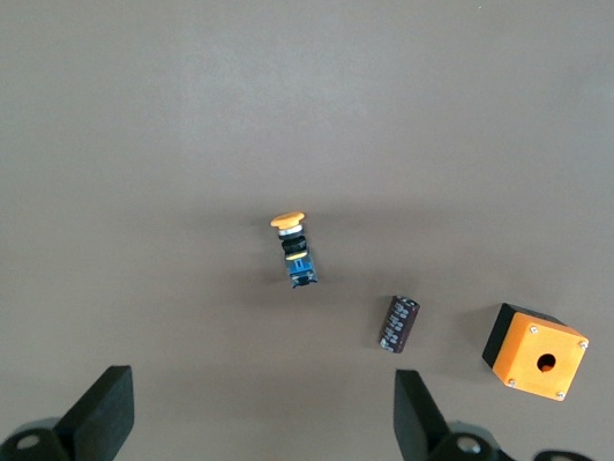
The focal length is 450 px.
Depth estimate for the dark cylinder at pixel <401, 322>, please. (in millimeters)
I'd estimate 517 millimeters.

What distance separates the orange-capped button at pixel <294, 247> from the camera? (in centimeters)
49.5 centimeters.

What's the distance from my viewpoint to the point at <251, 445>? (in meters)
The depth is 0.578 meters.

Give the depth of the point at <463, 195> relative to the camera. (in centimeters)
The depth is 51.6 centimeters.

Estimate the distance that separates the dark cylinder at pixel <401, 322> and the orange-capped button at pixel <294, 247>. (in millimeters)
~151 millimeters

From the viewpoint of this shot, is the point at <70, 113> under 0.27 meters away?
No.

